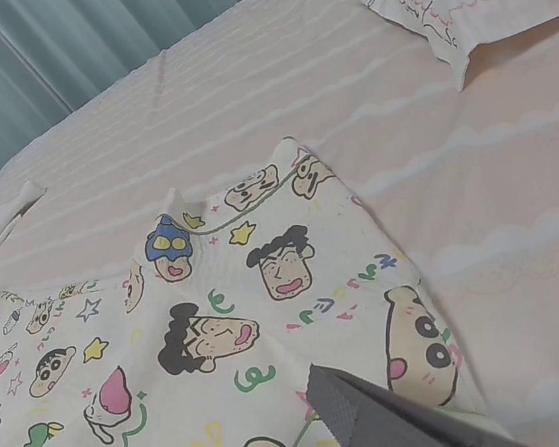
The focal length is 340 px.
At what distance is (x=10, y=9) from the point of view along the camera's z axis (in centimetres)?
101.4

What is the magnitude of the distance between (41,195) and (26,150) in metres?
0.87

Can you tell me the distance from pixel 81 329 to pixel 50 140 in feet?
3.56

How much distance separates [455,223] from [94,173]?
527 millimetres

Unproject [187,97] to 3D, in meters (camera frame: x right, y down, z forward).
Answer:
(-0.147, -0.215, 0.550)

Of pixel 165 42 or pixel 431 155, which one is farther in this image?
pixel 165 42

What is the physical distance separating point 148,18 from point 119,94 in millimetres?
542

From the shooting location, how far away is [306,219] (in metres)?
0.23

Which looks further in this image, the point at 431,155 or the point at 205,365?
the point at 431,155

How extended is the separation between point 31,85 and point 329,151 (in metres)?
1.66

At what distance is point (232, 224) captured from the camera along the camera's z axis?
0.27 metres

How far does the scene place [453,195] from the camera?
0.683 feet

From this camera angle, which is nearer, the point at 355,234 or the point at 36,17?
the point at 355,234

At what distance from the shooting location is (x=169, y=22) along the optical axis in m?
1.22

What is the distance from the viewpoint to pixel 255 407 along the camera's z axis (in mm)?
160

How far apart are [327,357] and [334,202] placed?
10.1 centimetres

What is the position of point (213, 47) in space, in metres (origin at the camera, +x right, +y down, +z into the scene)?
(-0.124, -0.390, 0.706)

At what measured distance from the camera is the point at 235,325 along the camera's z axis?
0.20 m

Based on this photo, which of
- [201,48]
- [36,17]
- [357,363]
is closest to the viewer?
[357,363]

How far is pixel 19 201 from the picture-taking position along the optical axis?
560mm

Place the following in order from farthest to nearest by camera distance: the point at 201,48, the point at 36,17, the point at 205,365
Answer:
the point at 36,17 → the point at 201,48 → the point at 205,365

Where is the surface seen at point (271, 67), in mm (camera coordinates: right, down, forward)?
(-1, -212, 459)

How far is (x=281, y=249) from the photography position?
0.23 m
